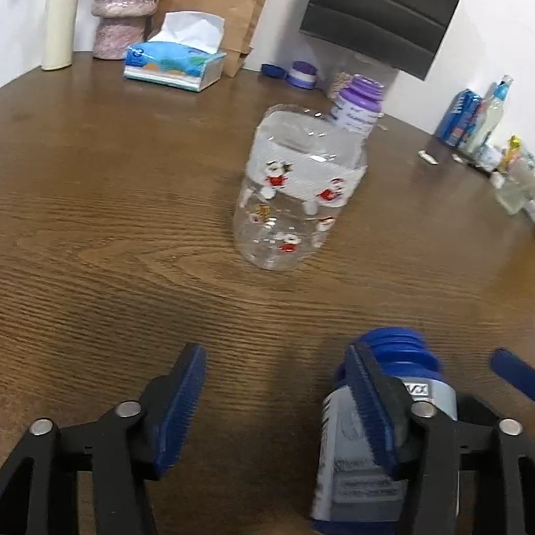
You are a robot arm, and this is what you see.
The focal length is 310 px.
<question>If paint floods the photo upward from the bottom, does the cup seen at (300, 189) stay clear of it longer than the purple-lidded jar seen at (359, 107)?</question>
<answer>no</answer>
<question>If the gripper ignored the item closer to the image's top edge, which of the blue-capped bottle seen at (353, 461) or the purple-lidded jar seen at (359, 107) would it pick?</question>
<answer>the blue-capped bottle</answer>
<question>In a per-half count of items, which half's total, left or right, does the tissue box seen at (175, 61) add to?</question>
<answer>left</answer>
<question>If this image were displayed normally, would the purple-lidded jar seen at (359, 107) show up on the right or left half?</question>
<answer>right</answer>
<question>Sorting objects by depth in ascending order, with depth measured from the camera, which comes first, the purple-lidded jar seen at (359, 107) or the cup seen at (300, 189)?</question>
<answer>the cup</answer>
